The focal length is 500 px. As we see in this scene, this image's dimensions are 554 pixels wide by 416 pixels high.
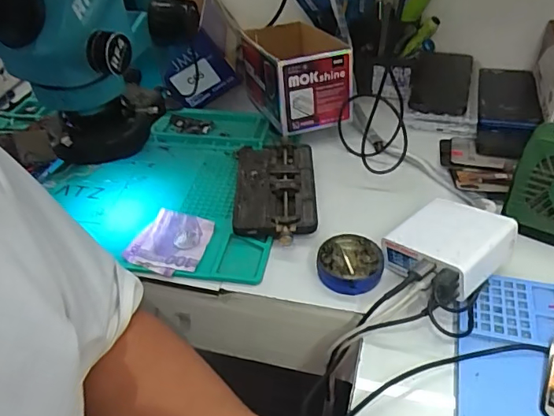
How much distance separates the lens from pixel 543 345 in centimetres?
40.1

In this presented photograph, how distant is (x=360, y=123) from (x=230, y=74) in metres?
0.182

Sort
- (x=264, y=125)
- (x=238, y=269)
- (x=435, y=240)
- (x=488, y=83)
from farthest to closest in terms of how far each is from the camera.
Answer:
(x=488, y=83), (x=264, y=125), (x=238, y=269), (x=435, y=240)

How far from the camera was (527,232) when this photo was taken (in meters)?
0.496

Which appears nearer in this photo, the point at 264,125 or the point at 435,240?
the point at 435,240

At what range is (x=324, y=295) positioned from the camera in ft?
1.510

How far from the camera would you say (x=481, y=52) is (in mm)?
864

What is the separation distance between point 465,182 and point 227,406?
36.1 cm

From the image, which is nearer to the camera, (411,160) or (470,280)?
(470,280)

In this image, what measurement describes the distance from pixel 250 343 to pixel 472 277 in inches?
9.28

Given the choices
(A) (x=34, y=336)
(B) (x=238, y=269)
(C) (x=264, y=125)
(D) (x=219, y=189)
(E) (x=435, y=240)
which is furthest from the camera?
(C) (x=264, y=125)

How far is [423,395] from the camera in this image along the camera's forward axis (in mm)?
398

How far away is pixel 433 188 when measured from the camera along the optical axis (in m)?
0.564

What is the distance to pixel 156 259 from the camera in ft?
1.617

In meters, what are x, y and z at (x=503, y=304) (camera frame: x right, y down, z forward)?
(0.195, 0.083, 0.432)

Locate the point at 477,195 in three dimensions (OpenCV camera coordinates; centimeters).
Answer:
(21.2, -1.4, 53.0)

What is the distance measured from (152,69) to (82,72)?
14.3 centimetres

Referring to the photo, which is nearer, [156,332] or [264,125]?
[156,332]

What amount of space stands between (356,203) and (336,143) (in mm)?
93

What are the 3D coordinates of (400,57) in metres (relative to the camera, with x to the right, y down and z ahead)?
(0.168, -0.204, 0.679)

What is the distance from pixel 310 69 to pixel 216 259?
24.3 centimetres

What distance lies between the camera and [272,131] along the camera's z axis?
648 millimetres

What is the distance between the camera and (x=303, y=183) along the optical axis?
0.557 meters
